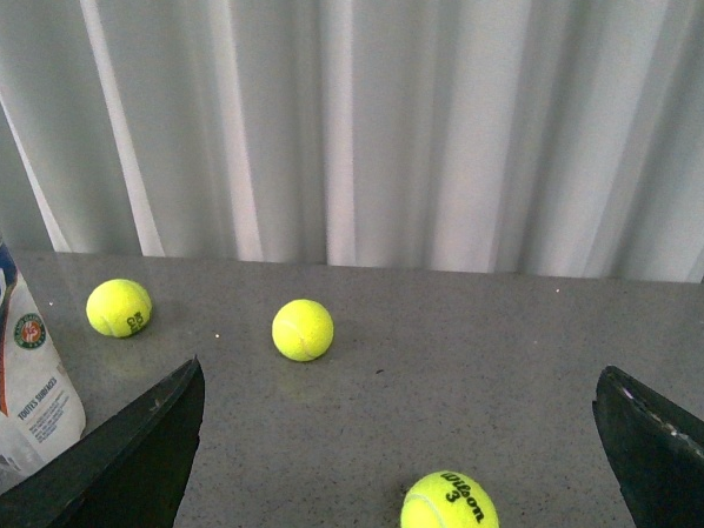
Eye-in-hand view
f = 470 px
Estimate, in the real 3D scene, the distance from the spot at pixel (678,245) to the spot at pixel (317,311).
Answer:
Around 53.8 centimeters.
Is the camera more than 120 centimeters away from the spot at pixel (589,299)? True or false?
Answer:
False.
Depth to the spot at pixel (188,382), please.
Answer:
Around 9.0 centimeters.
What's the range from the camera to the spot at pixel (423,452)?
Answer:
Around 42.1 centimeters.
which one closer to camera, the spot at pixel (317,311) or the spot at pixel (678,245)?
Answer:
The spot at pixel (317,311).
What depth does the camera see the spot at pixel (331,487) at?
Answer:
Around 38.9 centimeters.
